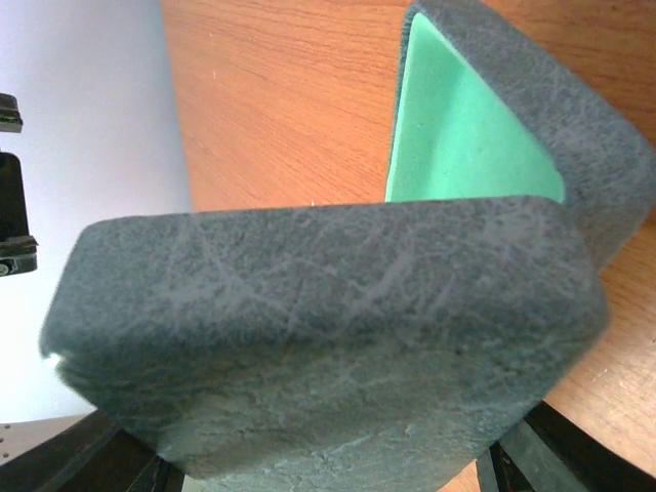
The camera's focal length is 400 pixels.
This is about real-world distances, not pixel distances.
what is distance between the spot at pixel (361, 166) and the spot at pixel (68, 239)

Approx. 646 millimeters.

Which would the camera see as farther away: the spot at pixel (375, 441) or the spot at pixel (68, 239)?

The spot at pixel (68, 239).

Which one's nearer, the spot at pixel (543, 425) or the spot at pixel (175, 340)?

The spot at pixel (175, 340).

